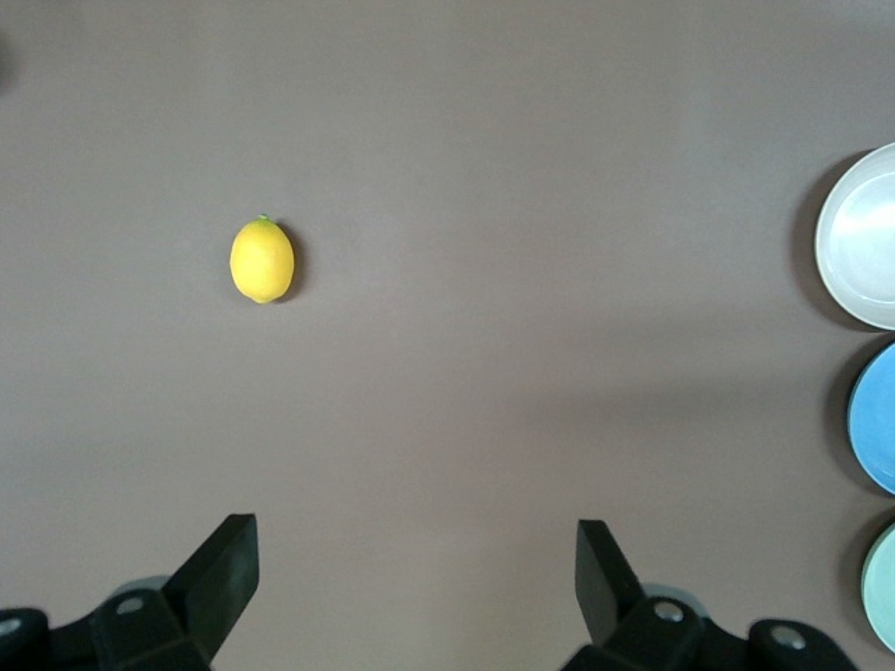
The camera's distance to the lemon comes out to 55.1 cm.
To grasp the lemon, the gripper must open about 7.3 cm.
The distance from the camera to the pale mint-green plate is 61.0 cm.
